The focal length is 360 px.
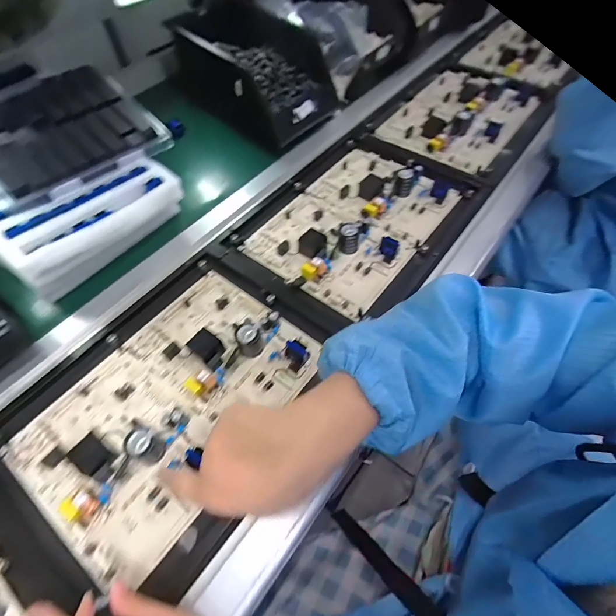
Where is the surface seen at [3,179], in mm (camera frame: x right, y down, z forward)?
(-345, -146, 412)

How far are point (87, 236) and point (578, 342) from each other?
48.3cm

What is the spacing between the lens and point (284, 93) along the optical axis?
64.2 centimetres

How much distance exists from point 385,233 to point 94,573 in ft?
1.604

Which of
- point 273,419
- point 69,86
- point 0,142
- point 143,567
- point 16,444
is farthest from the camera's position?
point 69,86

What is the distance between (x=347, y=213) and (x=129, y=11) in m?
0.513

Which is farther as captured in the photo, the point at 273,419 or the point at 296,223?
the point at 296,223

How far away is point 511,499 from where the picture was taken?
0.326m

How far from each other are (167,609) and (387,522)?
34.3cm

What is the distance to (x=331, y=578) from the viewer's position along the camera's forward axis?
0.469m

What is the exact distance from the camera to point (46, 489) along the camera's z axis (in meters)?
0.345

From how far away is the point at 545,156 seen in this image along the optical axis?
57.2 centimetres

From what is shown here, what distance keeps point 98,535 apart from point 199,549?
90 millimetres

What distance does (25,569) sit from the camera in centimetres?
31.0

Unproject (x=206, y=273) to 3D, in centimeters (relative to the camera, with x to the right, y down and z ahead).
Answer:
(-13.2, -4.5, 47.3)

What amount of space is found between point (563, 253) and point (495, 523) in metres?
0.618

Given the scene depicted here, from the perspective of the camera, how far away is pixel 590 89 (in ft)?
1.621

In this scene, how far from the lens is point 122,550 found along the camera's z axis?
31.6cm

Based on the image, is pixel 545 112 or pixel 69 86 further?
pixel 545 112

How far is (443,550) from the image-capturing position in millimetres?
420

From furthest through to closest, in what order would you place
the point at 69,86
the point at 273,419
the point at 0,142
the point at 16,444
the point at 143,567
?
the point at 69,86 → the point at 0,142 → the point at 16,444 → the point at 143,567 → the point at 273,419

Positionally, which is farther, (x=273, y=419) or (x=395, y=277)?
(x=395, y=277)

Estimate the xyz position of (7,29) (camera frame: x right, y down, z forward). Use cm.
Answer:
(-31.3, -29.0, 37.9)
